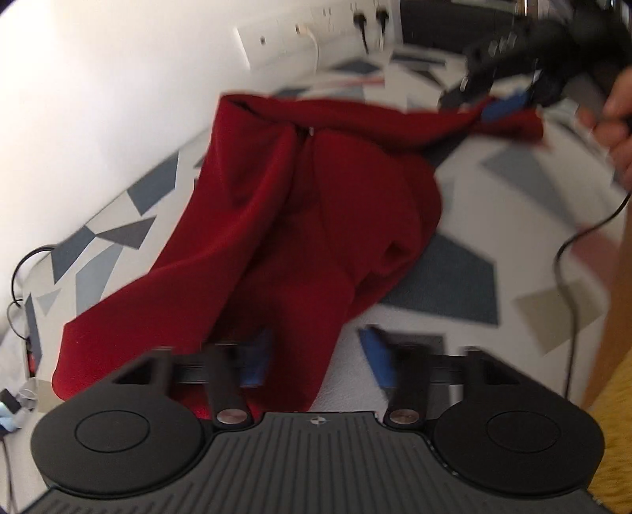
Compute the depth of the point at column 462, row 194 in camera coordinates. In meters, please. It's about 0.241 meters away.
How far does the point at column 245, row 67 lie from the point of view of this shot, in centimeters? It's roughly 44.0 centimeters from the lens.
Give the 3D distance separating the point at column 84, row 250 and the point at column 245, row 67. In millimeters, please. Straight line: 412 millimeters.
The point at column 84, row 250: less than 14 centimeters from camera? no
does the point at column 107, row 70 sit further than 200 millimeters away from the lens yes
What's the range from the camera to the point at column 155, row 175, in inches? Its depth is about 16.0 inches.
